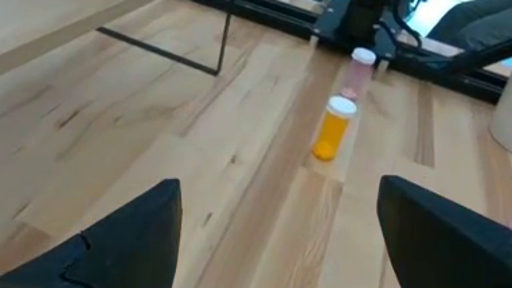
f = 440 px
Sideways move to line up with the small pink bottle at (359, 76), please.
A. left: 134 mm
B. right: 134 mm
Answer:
B
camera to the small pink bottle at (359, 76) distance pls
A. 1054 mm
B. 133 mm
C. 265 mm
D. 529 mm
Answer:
D
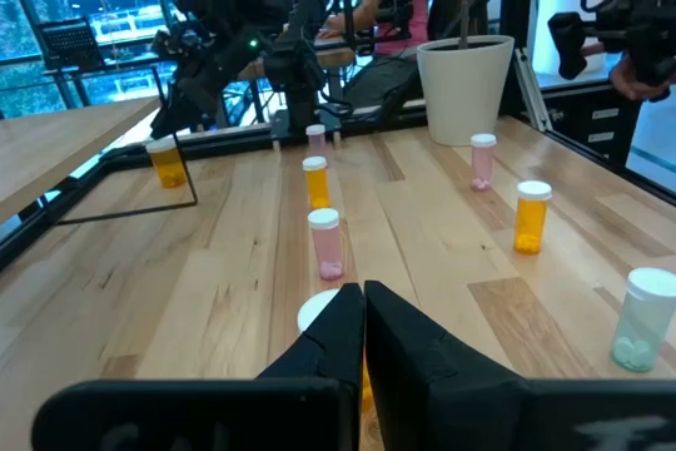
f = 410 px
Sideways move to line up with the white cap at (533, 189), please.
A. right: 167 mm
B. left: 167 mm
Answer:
A
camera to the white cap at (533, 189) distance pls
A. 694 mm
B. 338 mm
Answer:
B
